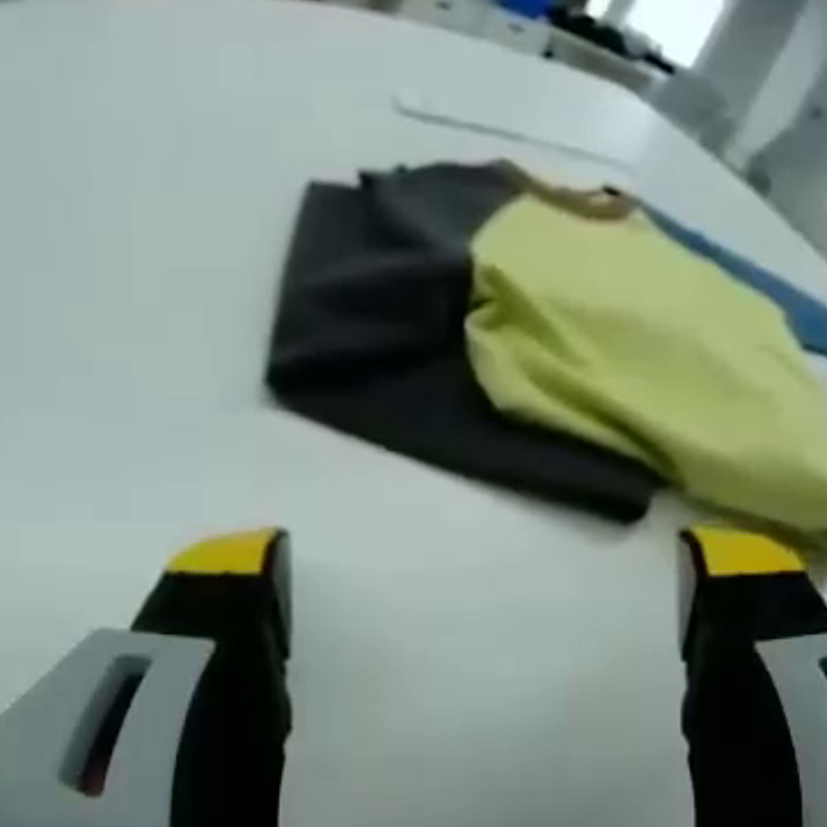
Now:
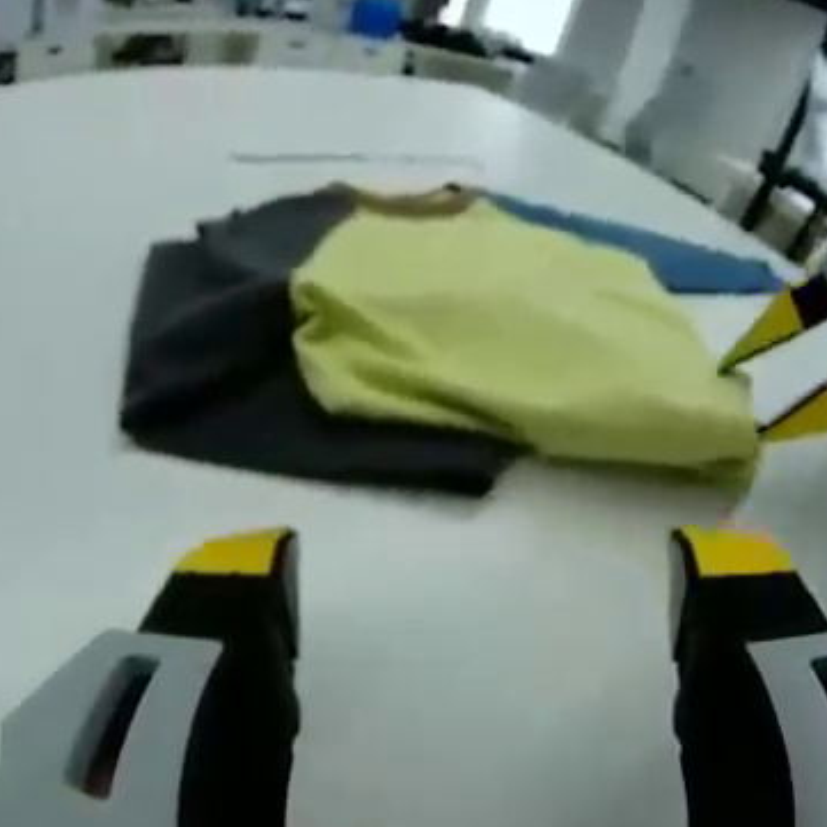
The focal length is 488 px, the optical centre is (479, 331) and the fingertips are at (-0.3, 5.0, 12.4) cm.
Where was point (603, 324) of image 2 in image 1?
[759, 374]
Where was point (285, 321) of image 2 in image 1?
[461, 302]
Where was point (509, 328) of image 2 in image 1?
[675, 358]
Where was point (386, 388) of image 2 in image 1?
[553, 394]
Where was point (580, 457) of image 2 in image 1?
[720, 503]
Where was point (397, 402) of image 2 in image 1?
[563, 411]
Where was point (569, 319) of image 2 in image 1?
[730, 364]
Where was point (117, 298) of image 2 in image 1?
[266, 234]
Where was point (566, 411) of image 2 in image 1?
[718, 454]
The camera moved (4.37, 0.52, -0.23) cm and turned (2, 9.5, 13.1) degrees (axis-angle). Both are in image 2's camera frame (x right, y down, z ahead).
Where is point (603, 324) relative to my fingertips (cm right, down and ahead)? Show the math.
In image 1: (759, 374)
Lens distortion: too large to triangulate
Depth ≈ 24.3 cm
Right of the camera = (x - centre x) * depth / focal length = (603 - 479) * 24.3 / 488 = 6.2 cm
Down from the camera = (y - centre y) * depth / focal length = (324 - 331) * 24.3 / 488 = -0.3 cm
Offset = (right, down, depth) - fingertips = (6.2, -0.3, 24.3) - (-0.3, 5.0, 12.4) = (6.5, -5.3, 11.9) cm
Is that point where the fingertips would close? no
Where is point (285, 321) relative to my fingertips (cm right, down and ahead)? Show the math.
In image 1: (461, 302)
Lens distortion: too large to triangulate
Depth ≈ 21.2 cm
Right of the camera ≈ -8.9 cm
Down from the camera ≈ -0.4 cm
Offset = (right, down, depth) - fingertips = (-8.9, -0.4, 21.2) - (-0.3, 5.0, 12.4) = (-8.6, -5.4, 8.8) cm
Is that point where the fingertips would close? no
